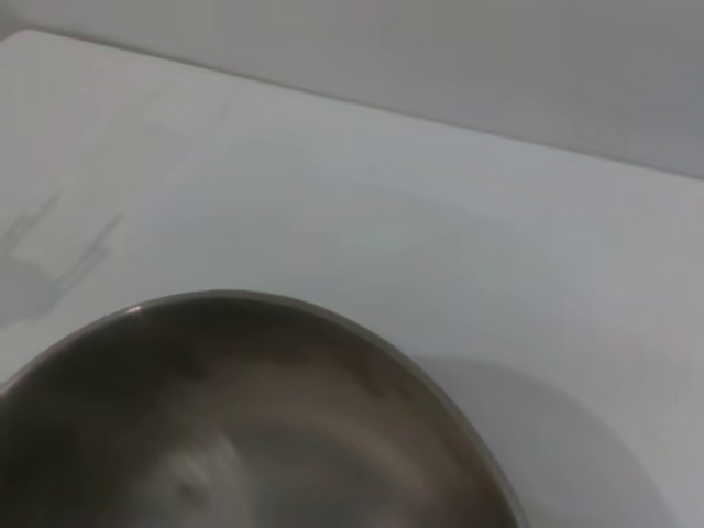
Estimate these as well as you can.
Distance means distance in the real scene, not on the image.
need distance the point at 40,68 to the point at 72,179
Roughly 15.7 cm
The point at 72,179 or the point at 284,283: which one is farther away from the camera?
The point at 72,179
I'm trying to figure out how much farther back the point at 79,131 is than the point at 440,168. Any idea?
Roughly 8.0 cm
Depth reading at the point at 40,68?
Roughly 56.5 cm
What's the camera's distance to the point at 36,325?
Roughly 39.3 cm
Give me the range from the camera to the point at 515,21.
Roughly 35.8 cm
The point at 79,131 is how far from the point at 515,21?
Roughly 32.6 cm
